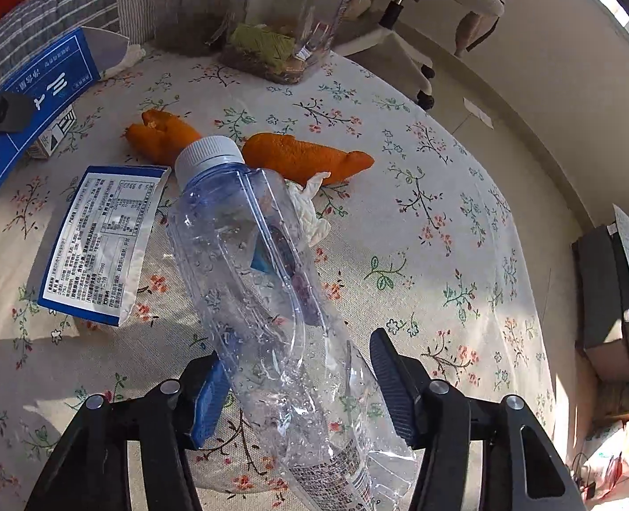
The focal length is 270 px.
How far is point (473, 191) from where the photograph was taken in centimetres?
23.7

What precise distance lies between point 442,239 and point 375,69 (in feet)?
2.881

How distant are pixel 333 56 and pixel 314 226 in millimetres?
262

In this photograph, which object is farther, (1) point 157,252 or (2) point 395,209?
(2) point 395,209

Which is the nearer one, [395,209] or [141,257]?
[141,257]

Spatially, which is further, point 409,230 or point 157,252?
point 409,230

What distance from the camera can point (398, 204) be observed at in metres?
0.196

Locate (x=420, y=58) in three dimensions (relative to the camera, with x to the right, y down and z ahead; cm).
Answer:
(44.5, -82.6, 85.8)

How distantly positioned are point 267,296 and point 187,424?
0.159ft

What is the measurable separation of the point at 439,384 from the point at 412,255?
0.119m

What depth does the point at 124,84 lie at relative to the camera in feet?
0.572

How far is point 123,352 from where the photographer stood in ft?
0.363

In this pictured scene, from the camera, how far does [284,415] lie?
0.080 metres

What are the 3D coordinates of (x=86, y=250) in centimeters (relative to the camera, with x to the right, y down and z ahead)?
(-11.8, -0.4, 10.6)

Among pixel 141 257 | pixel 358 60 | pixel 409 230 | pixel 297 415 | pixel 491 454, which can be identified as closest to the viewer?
pixel 491 454

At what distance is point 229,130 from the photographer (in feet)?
0.593

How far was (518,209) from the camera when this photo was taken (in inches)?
29.84

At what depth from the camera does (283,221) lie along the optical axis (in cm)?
9.4

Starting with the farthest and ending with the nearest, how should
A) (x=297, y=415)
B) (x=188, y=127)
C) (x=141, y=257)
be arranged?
1. (x=188, y=127)
2. (x=141, y=257)
3. (x=297, y=415)

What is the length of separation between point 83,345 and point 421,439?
0.532ft

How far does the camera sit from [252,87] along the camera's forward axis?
0.680 ft

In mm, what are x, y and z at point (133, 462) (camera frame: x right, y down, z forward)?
(-95, 107, 88)

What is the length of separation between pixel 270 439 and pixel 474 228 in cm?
22.9
